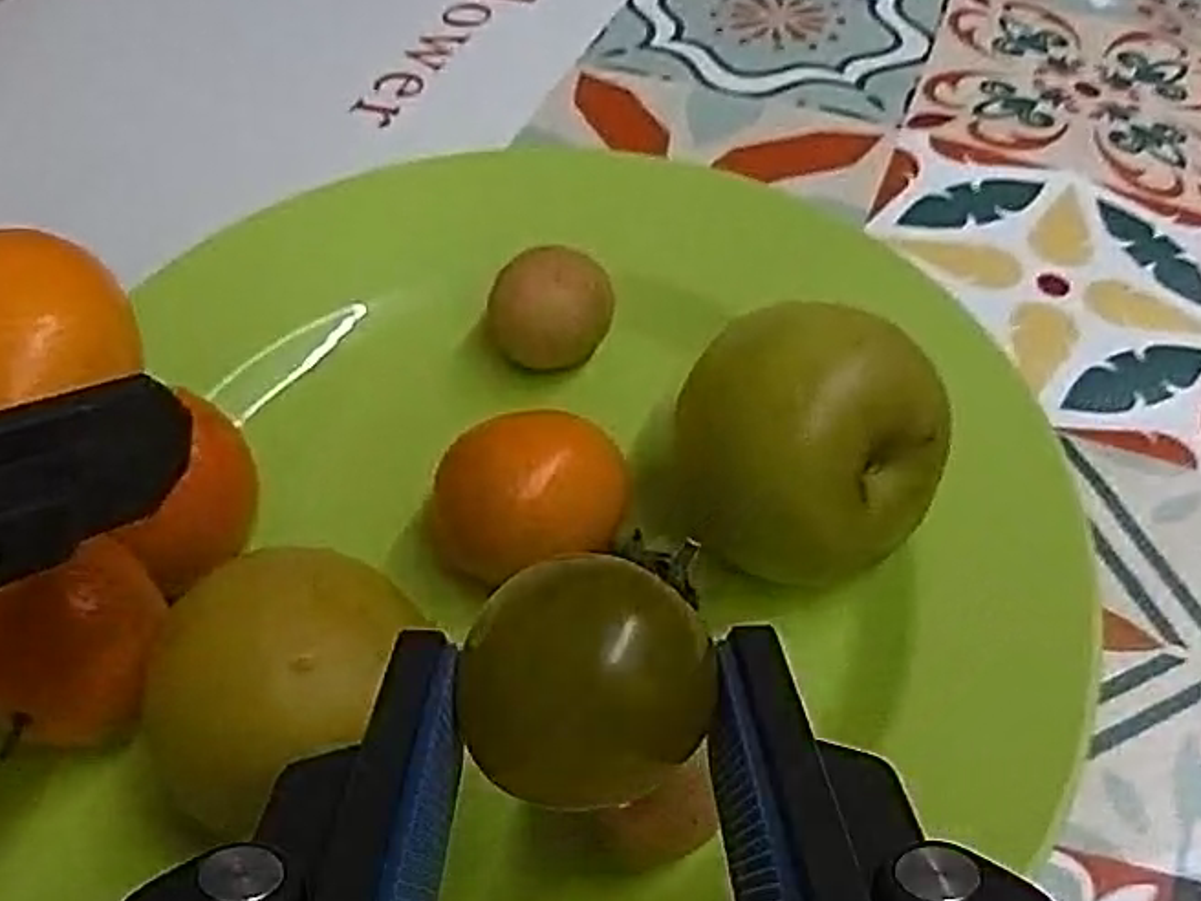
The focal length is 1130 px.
1. How far is the yellowish fruit @ (284, 691) located from the large orange @ (26, 325)?
approx 6.3 cm
2. Can you estimate how far the lime-green plate @ (954, 711) is from the small brown fruit @ (548, 304)?
Around 11.5 cm.
3. 7 cm: is the green apple wider than that?
No
4. Tell me how wide the small brown fruit @ (548, 304) is.
It's about 2.6 cm across.
5. Give me the direct distance from the green tomato @ (586, 691) to the green apple @ (815, 444).
Approximately 8.4 cm.
